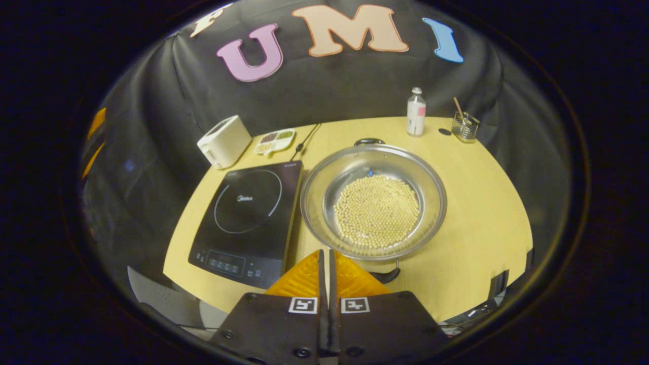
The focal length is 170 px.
Prompt: Estimate the camera's range to point 447,270. Tell me briefly.
Response: The camera is 199 mm from point 447,270.

Prompt: Say whether point 314,73 is located less than 200 mm from the camera that shot this. Write 1 for yes and 0 for no.
Response: 0

Prompt: Would you say point 293,285 or point 322,150 is farther from the camera? Tell me briefly.
Response: Point 322,150 lies farther out.

Prompt: Judging by depth only, is point 245,186 nearer to the viewer than point 429,90? Write 1 for yes and 0 for no.
Response: 1

Prompt: How far does the camera sit from point 286,96? Tell me briefly.
Response: Approximately 544 mm.

